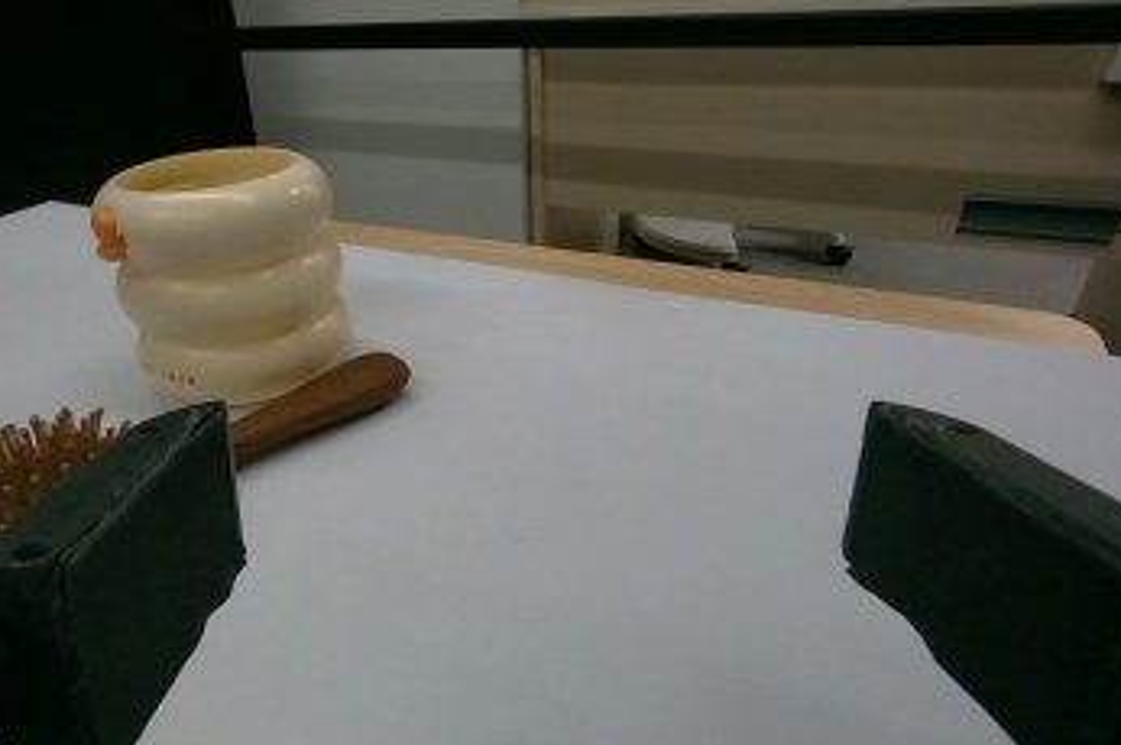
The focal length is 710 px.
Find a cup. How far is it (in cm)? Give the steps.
Position in the image: (225, 270)
Endpoints: (124, 307), (342, 259)
Apparent size = √((342 - 124)² + (307 - 259)²) = 223 px
Real size ≈ 9.7 cm
Distance from the camera = focal length · real size / apparent size = 710 · 9.7 / 223 = 30.9 cm
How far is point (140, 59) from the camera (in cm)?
128.1
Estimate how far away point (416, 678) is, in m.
0.197
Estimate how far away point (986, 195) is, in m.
1.157
